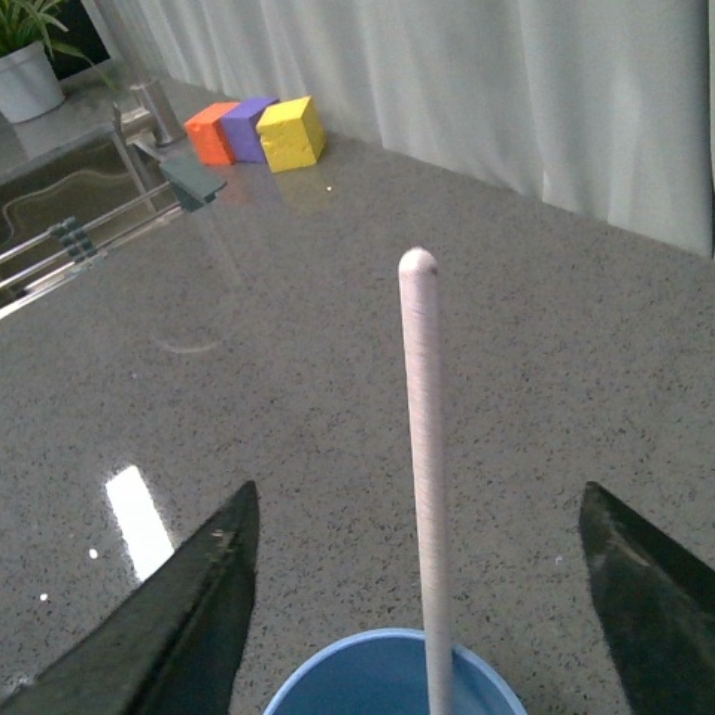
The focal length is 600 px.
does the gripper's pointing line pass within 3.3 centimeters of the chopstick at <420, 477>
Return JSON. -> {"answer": true}
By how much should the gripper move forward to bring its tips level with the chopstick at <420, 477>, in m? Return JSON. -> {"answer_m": 0.030}
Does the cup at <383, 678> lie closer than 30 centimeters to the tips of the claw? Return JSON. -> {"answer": true}
